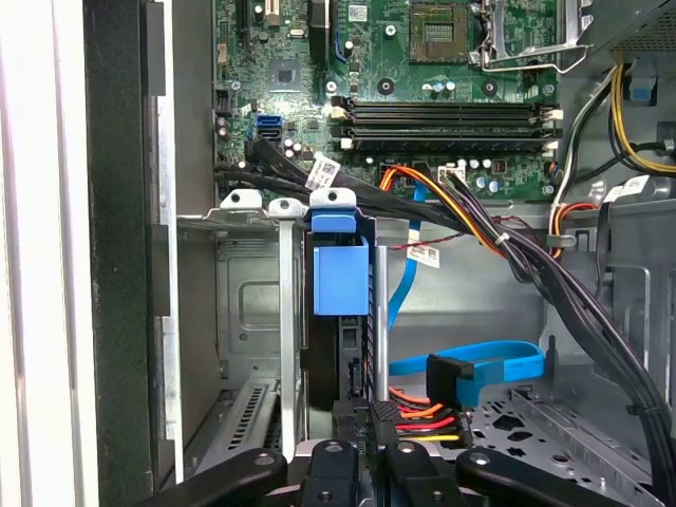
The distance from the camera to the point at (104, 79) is 5.4 in.
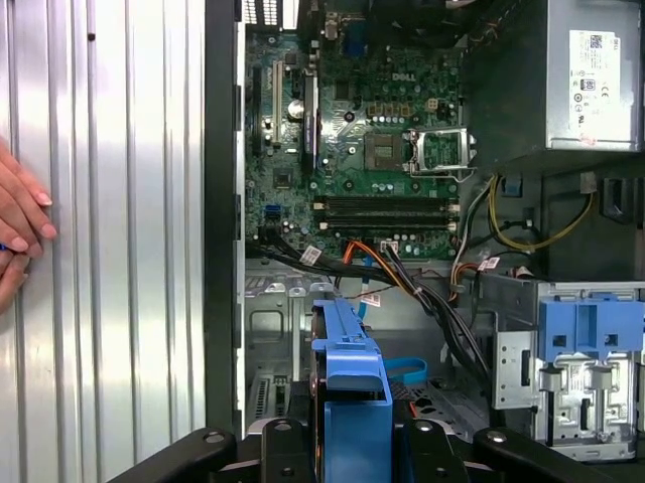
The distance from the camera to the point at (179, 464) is 3.7 in.
